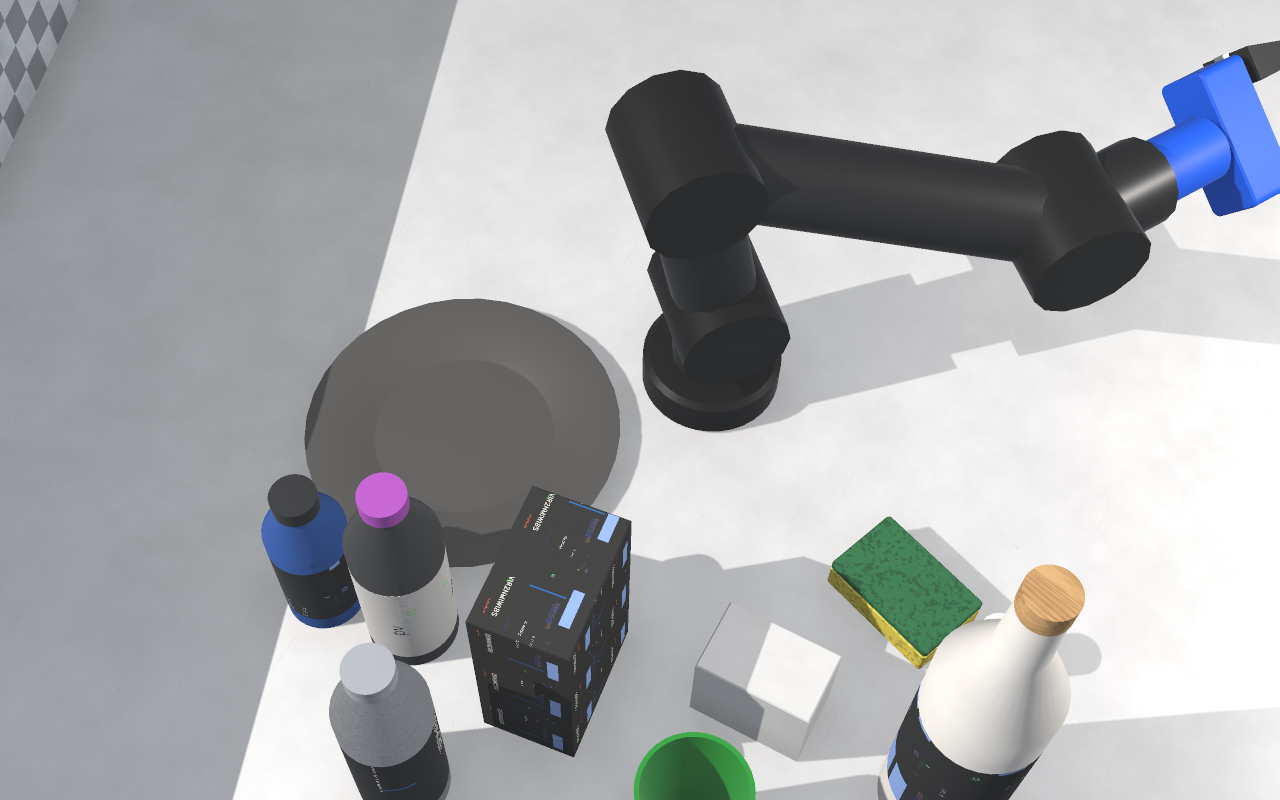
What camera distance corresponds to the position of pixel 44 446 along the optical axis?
110.0cm

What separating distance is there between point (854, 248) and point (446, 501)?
0.389m

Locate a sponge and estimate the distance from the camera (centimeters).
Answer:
(903, 591), 102.1 centimeters

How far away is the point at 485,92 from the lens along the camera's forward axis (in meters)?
1.296

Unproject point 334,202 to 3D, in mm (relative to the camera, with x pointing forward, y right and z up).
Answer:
(1228, -247, 160)

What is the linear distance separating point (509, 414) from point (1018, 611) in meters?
0.486

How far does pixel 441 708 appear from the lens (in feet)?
3.282

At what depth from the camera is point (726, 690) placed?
950 mm

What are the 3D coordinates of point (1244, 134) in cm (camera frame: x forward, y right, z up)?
(99.5, 39.6, 17.4)

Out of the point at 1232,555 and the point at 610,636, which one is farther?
the point at 1232,555

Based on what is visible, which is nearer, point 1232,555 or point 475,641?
point 475,641

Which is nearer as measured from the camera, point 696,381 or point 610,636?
point 610,636

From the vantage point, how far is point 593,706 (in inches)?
39.06

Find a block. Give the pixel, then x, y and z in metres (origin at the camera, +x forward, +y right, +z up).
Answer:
[763,680], at (0.939, 0.076, -0.174)

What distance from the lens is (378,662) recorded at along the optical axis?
819mm

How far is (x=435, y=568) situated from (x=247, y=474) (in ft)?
0.767

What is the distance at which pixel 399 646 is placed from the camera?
0.989 metres

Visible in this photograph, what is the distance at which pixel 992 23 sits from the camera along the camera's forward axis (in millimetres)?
1353

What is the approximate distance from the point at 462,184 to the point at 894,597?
494 millimetres
